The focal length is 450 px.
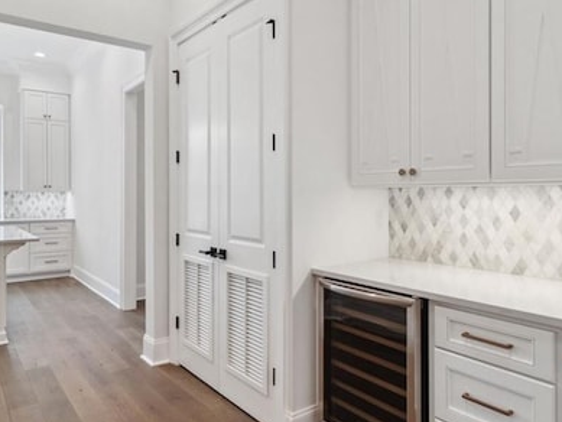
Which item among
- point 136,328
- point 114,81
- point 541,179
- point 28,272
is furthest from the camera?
point 28,272

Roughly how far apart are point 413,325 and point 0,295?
3664 mm

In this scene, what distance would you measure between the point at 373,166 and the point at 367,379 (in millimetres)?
1041

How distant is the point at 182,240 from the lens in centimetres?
330

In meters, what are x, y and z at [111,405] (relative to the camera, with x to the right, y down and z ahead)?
(-1.05, 1.21, 2.77)

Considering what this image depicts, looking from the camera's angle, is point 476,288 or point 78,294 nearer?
point 476,288

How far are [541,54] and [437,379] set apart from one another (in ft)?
4.33

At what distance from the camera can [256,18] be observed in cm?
249

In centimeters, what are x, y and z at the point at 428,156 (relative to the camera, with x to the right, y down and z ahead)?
(68, -25, 208)

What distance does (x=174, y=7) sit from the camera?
338 centimetres

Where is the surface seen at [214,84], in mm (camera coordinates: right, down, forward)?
(-432, -820, 2872)

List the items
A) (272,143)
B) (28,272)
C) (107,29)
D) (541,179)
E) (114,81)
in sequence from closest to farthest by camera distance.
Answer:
(541,179) → (272,143) → (107,29) → (114,81) → (28,272)

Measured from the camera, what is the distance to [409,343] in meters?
1.85

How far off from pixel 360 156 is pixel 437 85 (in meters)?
0.55

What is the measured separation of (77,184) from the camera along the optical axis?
680cm

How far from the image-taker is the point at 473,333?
1681 mm

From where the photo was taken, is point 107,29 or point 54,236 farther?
point 54,236

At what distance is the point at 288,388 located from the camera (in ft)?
7.55

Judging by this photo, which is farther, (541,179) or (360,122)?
(360,122)

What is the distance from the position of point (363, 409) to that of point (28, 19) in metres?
3.02

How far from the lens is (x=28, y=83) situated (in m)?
6.58

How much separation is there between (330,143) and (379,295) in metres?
0.87

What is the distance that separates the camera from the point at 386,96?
7.41ft
